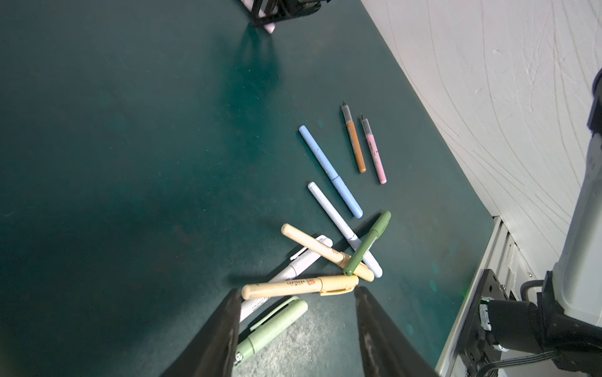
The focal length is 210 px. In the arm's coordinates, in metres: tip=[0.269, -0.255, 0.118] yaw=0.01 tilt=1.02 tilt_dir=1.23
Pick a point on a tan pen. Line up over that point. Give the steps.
Tan pen: at (331, 286)
Spot straight below the gripper: (230, 298)
Error right in the image ≈ 0.097 m
Error up in the image ≈ 0.009 m
Image right, in the arm's axes = (cos(yaw), sin(yaw)) = (cos(0.01), sin(0.01)) = (1.000, 0.010)
Image up, in the arm's axes = (-sin(yaw), cos(yaw)) = (-0.010, 1.000)
Move = error right × image right + error up × image up = 0.097 × (1.000, 0.010) + 0.009 × (-0.010, 1.000) = (0.097, 0.010) m
New position = tip + move = (0.269, -0.255) + (0.097, 0.010) = (0.366, -0.245) m
Distance to move = √(0.097² + 0.010²) = 0.098 m
Lined up before the move (within 0.02 m)? 0.098 ≥ 0.02, so no
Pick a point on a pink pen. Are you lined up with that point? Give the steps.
Pink pen: at (364, 121)
Spot straight below the gripper: (230, 298)
Error right in the image ≈ 0.197 m
Error up in the image ≈ 0.255 m
Image right, in the arm's axes = (cos(yaw), sin(yaw)) = (cos(0.01), sin(0.01)) = (1.000, 0.010)
Image up, in the arm's axes = (-sin(yaw), cos(yaw)) = (-0.010, 1.000)
Move = error right × image right + error up × image up = 0.197 × (1.000, 0.010) + 0.255 × (-0.010, 1.000) = (0.194, 0.257) m
New position = tip + move = (0.269, -0.255) + (0.194, 0.257) = (0.463, 0.002) m
Distance to move = √(0.194² + 0.257²) = 0.322 m
Lined up (within 0.02 m)? 0.322 ≥ 0.02, so no
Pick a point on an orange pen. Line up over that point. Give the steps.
Orange pen: at (354, 140)
Spot straight below the gripper: (230, 298)
Error right in the image ≈ 0.165 m
Error up in the image ≈ 0.205 m
Image right, in the arm's axes = (cos(yaw), sin(yaw)) = (cos(0.01), sin(0.01)) = (1.000, 0.010)
Image up, in the arm's axes = (-sin(yaw), cos(yaw)) = (-0.010, 1.000)
Move = error right × image right + error up × image up = 0.165 × (1.000, 0.010) + 0.205 × (-0.010, 1.000) = (0.163, 0.207) m
New position = tip + move = (0.269, -0.255) + (0.163, 0.207) = (0.432, -0.048) m
Distance to move = √(0.163² + 0.207²) = 0.263 m
Lined up before the move (within 0.02 m)? 0.263 ≥ 0.02, so no
